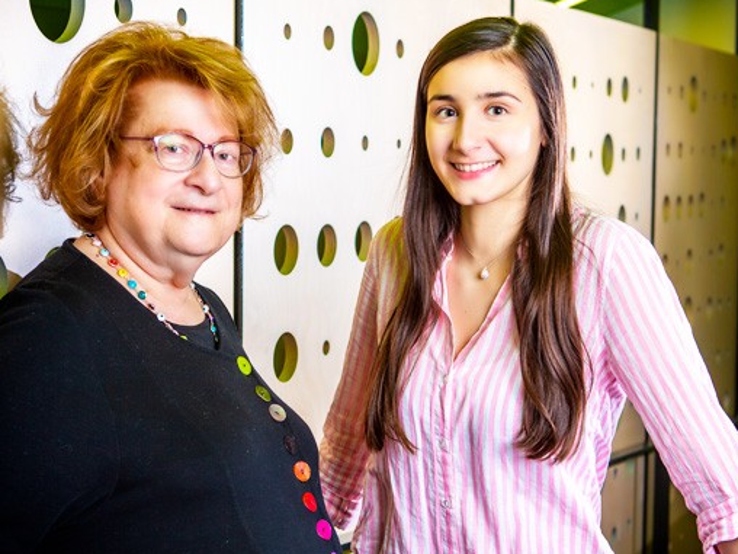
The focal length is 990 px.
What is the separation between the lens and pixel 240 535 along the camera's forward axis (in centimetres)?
136

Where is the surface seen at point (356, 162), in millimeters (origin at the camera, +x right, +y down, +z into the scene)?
(-32, -299, 2590)

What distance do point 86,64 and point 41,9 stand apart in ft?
1.50

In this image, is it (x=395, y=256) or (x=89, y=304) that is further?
(x=395, y=256)

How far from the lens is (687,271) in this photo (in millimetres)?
4444

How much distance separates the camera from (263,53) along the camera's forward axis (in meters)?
2.30

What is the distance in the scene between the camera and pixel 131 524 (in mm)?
1248

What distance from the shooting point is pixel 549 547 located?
1.57m

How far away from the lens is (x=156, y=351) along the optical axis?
137cm

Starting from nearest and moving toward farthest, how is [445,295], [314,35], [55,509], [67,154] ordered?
[55,509] → [67,154] → [445,295] → [314,35]

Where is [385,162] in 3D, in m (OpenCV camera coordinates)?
(0.05, -0.31, 2.68)

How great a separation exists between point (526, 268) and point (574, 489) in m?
0.37

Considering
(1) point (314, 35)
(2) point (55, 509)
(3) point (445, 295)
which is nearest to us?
(2) point (55, 509)

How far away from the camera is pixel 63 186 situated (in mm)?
1440

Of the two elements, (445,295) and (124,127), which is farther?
(445,295)

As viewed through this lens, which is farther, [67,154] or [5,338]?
[67,154]

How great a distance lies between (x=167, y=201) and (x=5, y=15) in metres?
0.53

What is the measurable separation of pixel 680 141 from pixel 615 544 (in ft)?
5.76

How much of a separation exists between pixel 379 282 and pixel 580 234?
42 centimetres

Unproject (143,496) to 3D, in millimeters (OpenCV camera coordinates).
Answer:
(-284, 276, 1260)

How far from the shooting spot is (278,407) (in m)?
1.57

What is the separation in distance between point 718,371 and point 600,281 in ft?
11.6

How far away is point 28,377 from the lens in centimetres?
118
